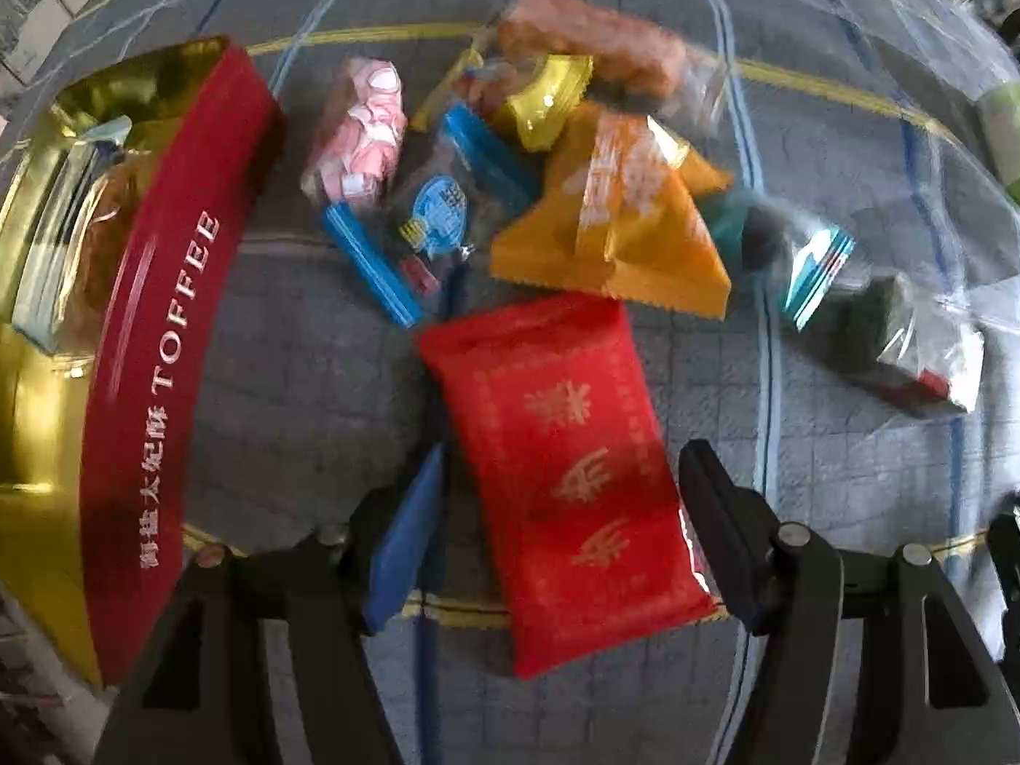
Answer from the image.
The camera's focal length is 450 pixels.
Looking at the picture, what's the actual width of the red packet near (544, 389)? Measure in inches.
2.1 inches.
